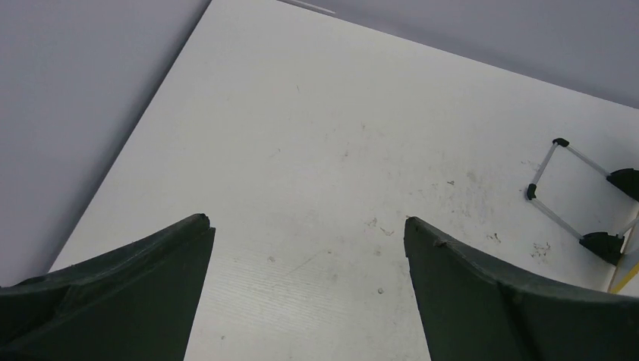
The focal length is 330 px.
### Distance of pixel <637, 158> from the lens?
~56.6 centimeters

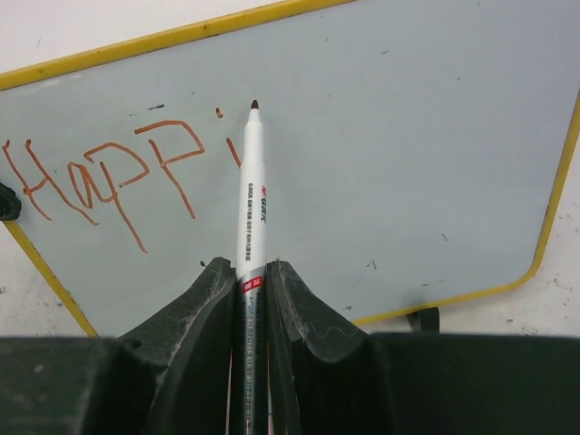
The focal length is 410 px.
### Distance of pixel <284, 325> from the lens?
~8.5 centimeters

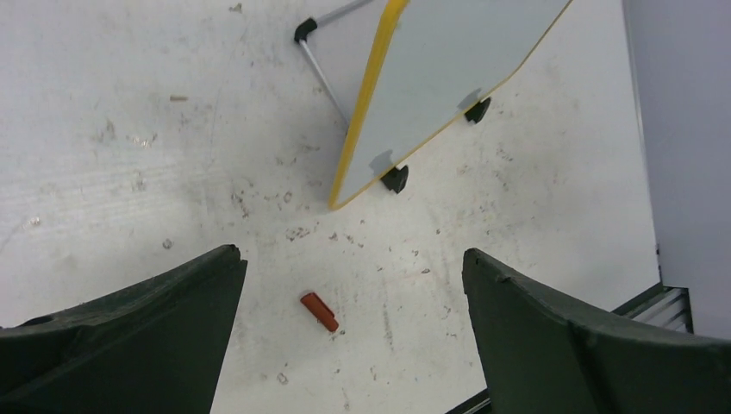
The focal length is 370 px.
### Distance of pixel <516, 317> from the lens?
~9.4 centimeters

